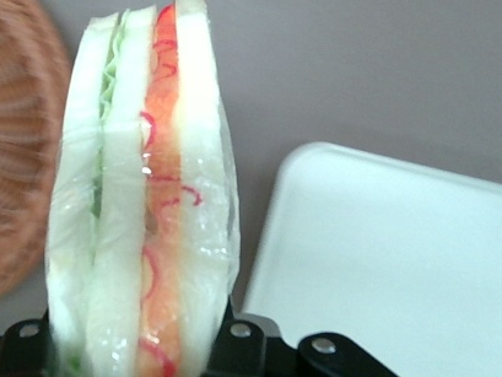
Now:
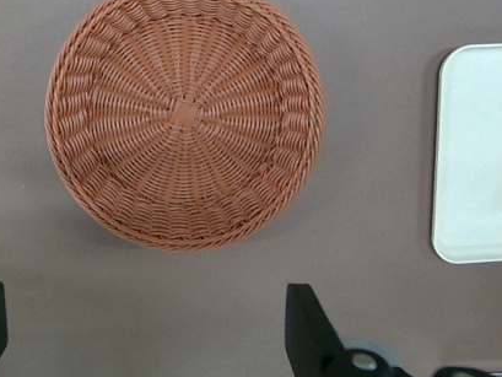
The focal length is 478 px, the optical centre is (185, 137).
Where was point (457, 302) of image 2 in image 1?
out of view
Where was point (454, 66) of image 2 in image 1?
[306, 169]
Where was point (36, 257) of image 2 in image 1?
out of view
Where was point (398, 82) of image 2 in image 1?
hidden
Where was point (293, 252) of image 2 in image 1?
hidden
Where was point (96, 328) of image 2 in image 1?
out of view
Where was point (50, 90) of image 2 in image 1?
out of view
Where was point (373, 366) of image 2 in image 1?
on the gripper
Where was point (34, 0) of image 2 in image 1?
out of view
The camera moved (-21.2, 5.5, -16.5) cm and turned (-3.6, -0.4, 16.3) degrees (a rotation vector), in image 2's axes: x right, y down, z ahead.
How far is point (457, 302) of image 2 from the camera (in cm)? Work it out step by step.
In image 1: out of view, so can't triangulate
Estimated depth: about 60.1 cm
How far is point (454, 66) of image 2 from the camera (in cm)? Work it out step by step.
In image 1: (306, 169)
Lens distortion: small
Without the rotation = (306, 169) rotated by (3.6, 0.4, -16.3) degrees = (309, 104)
Disparity in x = 309 - 454 = -145 px
Pixels from centre = 309 - 185 = 124 px
Depth = (focal length * move right - pixels from centre * move ahead) / disparity = (478 * (-21.2) - 124 * (-16.5)) / (-145) = (-10133.6 - (-2046)) / (-145) = -8087.6 / (-145) = 55.8 cm
